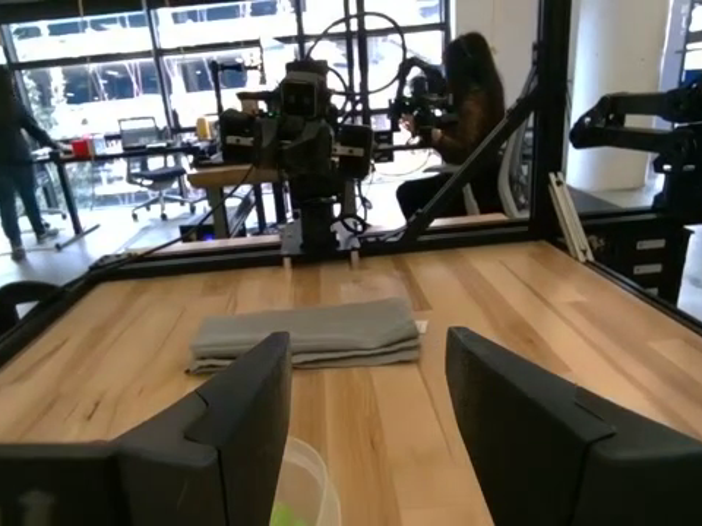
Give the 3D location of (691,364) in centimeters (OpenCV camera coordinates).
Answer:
(29.5, 8.9, 42.7)

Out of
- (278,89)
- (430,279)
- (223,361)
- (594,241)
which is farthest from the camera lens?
(594,241)

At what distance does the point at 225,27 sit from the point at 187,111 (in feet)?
2.77

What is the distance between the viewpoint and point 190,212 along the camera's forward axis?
4662 millimetres

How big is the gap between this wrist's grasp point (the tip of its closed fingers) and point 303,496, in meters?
0.20

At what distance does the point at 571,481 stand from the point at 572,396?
14mm

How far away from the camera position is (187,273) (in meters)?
0.75

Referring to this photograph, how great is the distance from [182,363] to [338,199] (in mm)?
357

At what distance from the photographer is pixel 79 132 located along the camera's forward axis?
4340mm

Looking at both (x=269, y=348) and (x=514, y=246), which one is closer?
(x=269, y=348)

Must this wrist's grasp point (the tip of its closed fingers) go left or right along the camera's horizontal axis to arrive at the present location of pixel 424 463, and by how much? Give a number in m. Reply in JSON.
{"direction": "right", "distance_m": 0.048}

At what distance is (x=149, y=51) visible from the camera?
430.4 centimetres

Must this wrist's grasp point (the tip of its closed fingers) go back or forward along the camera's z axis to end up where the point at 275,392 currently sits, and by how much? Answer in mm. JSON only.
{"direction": "back", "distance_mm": 25}

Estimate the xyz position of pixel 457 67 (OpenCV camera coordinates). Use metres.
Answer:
(0.454, -0.844, 2.080)

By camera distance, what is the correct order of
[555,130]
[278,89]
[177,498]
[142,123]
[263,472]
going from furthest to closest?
[142,123] > [555,130] > [278,89] > [263,472] > [177,498]

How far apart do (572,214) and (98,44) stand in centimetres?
485.6

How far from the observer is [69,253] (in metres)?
3.94

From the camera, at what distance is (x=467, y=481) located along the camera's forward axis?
316mm

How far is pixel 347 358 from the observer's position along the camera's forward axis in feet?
1.54

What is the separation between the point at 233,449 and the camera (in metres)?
0.06

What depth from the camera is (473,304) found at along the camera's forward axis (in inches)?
22.51

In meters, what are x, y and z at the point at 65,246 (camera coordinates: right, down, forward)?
(-2.618, -0.155, 4.159)

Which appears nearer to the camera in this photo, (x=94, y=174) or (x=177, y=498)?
(x=177, y=498)

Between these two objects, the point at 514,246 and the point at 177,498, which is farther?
the point at 514,246

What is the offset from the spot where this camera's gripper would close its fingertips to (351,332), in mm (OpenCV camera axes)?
(-3, 53, 388)

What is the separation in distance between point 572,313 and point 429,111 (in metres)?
1.76

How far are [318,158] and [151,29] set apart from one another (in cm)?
456.0
